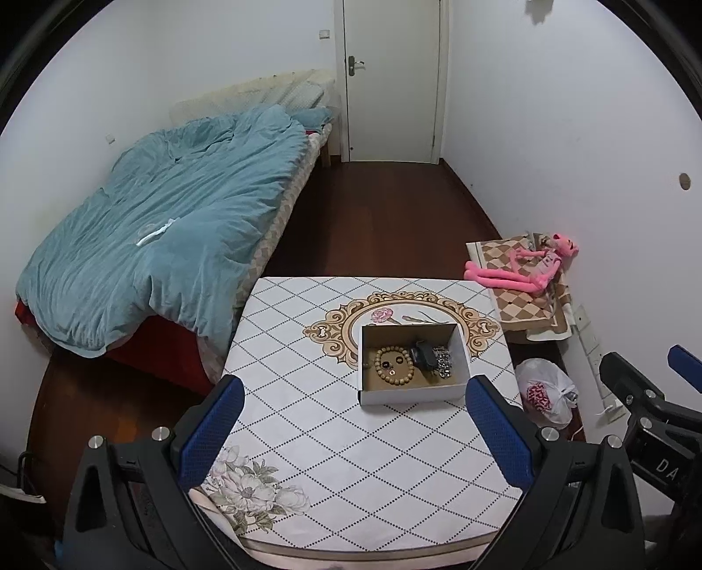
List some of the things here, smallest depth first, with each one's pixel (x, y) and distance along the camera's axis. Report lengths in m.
1. white cardboard box: [372, 390], 0.451 m
2. bed: [160, 347], 0.565 m
3. white plastic bag: [549, 396], 0.646 m
4. pink plush toy: [559, 247], 0.766 m
5. brown checkered cushion: [518, 310], 0.837 m

